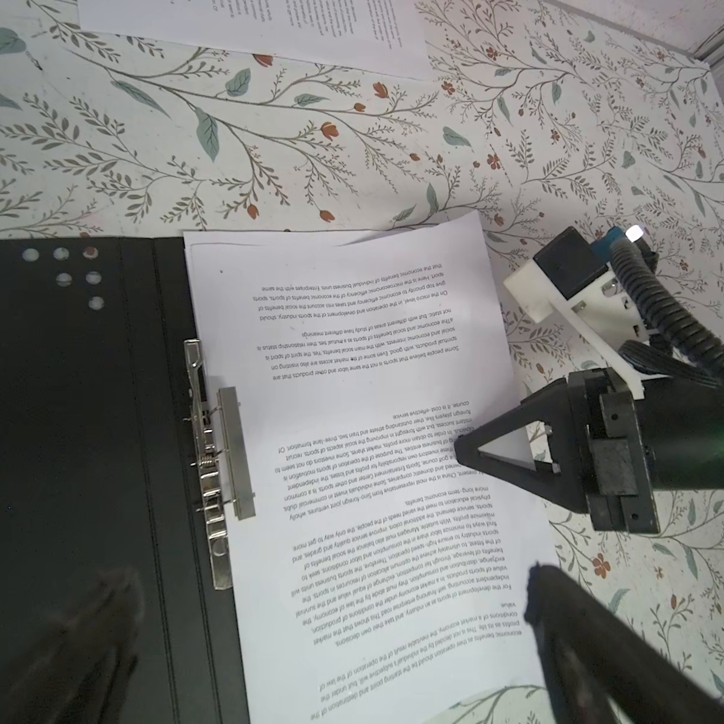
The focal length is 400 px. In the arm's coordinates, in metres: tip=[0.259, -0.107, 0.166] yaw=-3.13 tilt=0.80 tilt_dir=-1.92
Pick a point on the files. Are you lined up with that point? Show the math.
Files: pixel (379, 408)
Spot straight below the gripper: (245, 524)
Error right in the image ≈ 0.088 m
Error up in the image ≈ 0.068 m
Image right, in the arm's axes = (cos(yaw), sin(yaw)) = (cos(-3.13), sin(-3.13)) = (-1.000, -0.012)
Image up, in the arm's axes = (-sin(yaw), cos(yaw)) = (0.012, -1.000)
Move = error right * image right + error up * image up = 0.088 * (-1.000, -0.012) + 0.068 * (0.012, -1.000) = (-0.087, -0.069) m
New position = tip + move = (0.259, -0.107) + (-0.087, -0.069) = (0.172, -0.176) m
Length of the move = sqrt((-0.087)^2 + (-0.069)^2) = 0.111 m
Lined up (within 0.02 m)? 0.111 >= 0.02, so no
